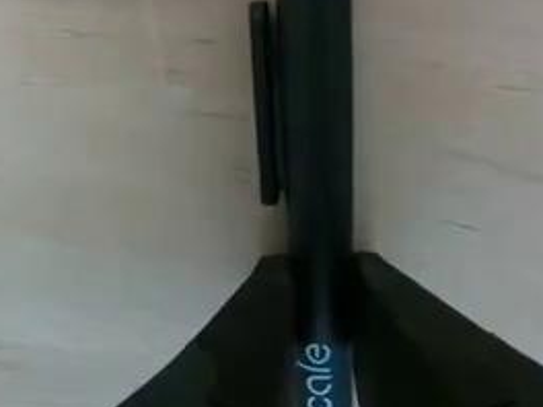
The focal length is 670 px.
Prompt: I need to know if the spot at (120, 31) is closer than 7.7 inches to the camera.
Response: yes

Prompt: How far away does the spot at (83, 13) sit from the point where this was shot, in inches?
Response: It's about 3.4 inches away.

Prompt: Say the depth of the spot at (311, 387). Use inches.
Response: Depth: 4.1 inches.

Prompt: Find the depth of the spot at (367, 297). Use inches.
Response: Its depth is about 3.7 inches.

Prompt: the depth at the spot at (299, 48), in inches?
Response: I'd say 3.4 inches.

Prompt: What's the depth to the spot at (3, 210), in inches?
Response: I'd say 3.8 inches.

